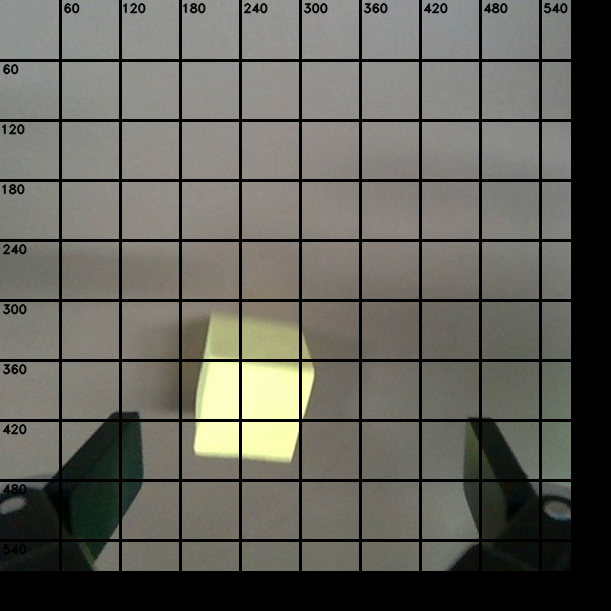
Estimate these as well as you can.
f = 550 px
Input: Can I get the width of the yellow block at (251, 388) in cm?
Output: That'd be about 6.3 cm.
